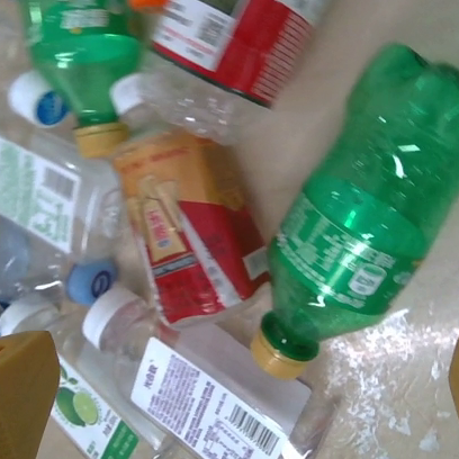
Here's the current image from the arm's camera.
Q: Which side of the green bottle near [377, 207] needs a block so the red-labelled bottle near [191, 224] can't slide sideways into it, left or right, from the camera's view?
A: left
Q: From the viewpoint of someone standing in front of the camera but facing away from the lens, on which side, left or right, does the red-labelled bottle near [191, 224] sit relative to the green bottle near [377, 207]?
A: left
